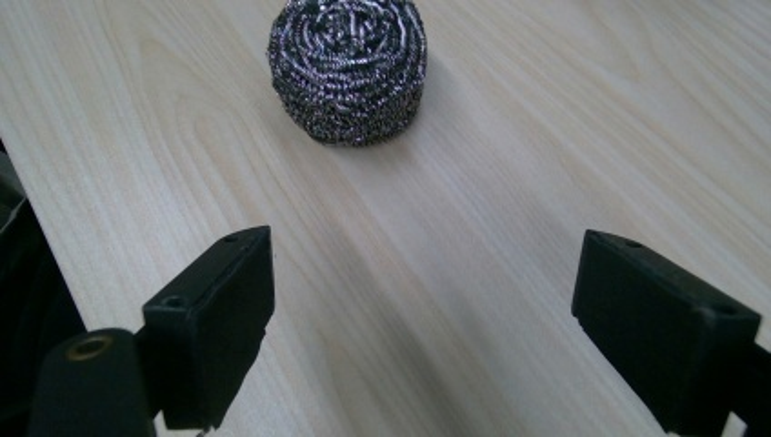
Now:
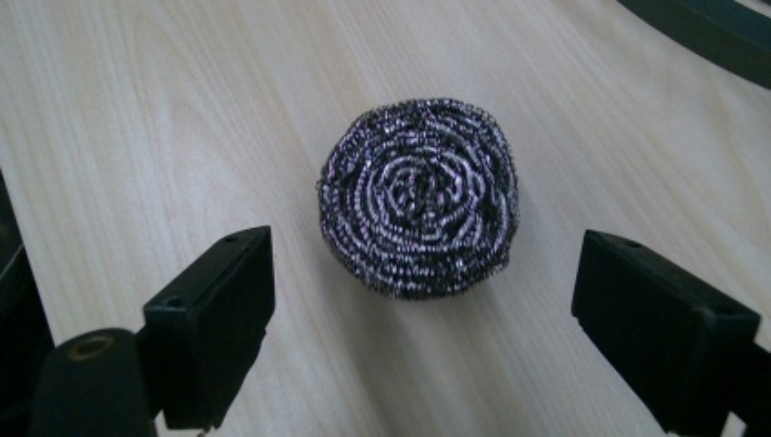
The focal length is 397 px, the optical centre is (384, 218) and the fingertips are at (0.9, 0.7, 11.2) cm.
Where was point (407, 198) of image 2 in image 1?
[335, 31]
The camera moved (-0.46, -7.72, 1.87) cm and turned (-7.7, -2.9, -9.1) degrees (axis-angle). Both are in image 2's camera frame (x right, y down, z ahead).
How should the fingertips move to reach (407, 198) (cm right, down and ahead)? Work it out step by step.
In image 1: (335, 31)
Lens distortion: small
With the camera's turn undone = (335, 31) rotated by (7.7, 2.9, 9.1) degrees = (389, -42)
Disparity in y = -42 - 198 = -240 px
Pixels from centre = -42 - 218 = -260 px
Depth = (focal length * move down - pixels from centre * move ahead) / disparity = (397 * (-7.72) - (-260) * 1.87) / (-240) = (-3064.84 - (-486.2)) / (-240) = -2578.64 / (-240) = 10.7 cm
Right of the camera = (x - centre x) * depth / focal length = (407 - 384) * 10.7 / 397 = 0.6 cm
Down from the camera = (y - centre y) * depth / focal length = (198 - 218) * 10.7 / 397 = -0.5 cm
From the fingertips = (right, down, depth) - fingertips = (0.6, -0.5, 10.7) - (0.9, 0.7, 11.2) = (-0.3, -1.2, -0.5) cm
Between the fingers? maybe
